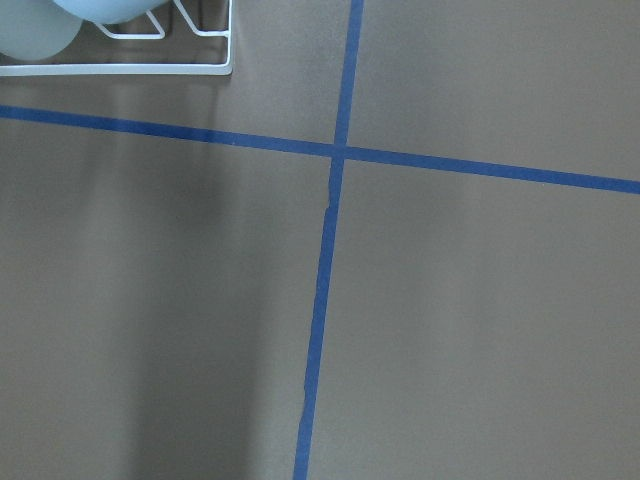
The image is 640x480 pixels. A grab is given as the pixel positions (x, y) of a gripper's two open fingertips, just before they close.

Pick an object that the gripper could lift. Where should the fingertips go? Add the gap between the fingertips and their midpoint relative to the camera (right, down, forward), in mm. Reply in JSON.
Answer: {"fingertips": [[199, 48], [221, 90]], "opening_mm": 38, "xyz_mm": [-85, -131, 357]}

